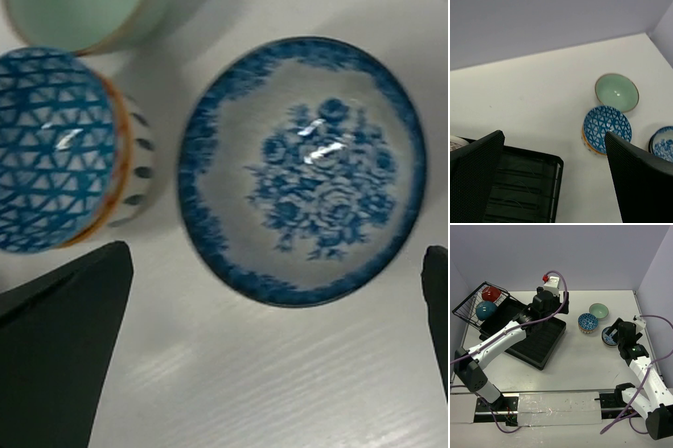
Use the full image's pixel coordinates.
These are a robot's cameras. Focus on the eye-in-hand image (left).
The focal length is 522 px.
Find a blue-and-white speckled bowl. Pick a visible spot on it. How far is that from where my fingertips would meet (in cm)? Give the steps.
Where the fingertips would meet: pixel (273, 258), depth ≈ 14.9 cm
Blue-and-white speckled bowl: pixel (305, 169), depth ≈ 27.5 cm
Forward = object depth − fingertip depth = 27.5 − 14.9 = 12.6 cm
Right of the fingertips ≈ 1.2 cm
Down from the fingertips ≈ -3.1 cm
Total distance = √(forward² + right² + down²) = √(12.6² + 1.2² + (-3.1)²) = 13.0 cm
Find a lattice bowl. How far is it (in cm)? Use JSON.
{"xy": [31, 147], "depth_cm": 33.8}
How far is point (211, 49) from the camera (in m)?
0.339
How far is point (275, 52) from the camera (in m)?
0.238
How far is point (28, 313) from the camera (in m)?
0.094
